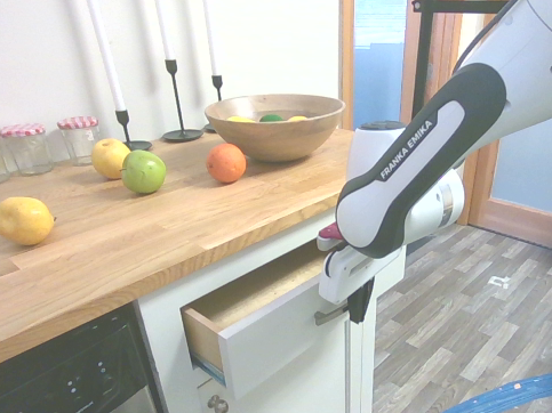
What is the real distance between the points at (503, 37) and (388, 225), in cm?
21.3
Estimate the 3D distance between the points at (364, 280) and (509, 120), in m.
0.359
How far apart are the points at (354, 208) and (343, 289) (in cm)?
17.8
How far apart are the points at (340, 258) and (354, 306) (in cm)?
14.7
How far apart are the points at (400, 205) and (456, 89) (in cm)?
13.0
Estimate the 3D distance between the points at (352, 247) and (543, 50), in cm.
36.0
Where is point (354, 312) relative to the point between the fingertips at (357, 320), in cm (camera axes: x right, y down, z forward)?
-0.5, -1.7, -2.2
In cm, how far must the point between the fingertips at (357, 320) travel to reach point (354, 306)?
4.3
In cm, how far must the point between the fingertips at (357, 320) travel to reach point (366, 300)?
4.8
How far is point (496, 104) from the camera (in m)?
0.403
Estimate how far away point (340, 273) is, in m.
0.641
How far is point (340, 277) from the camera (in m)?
0.645
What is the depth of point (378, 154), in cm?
59.1
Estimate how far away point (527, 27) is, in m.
0.395
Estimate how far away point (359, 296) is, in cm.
73.8
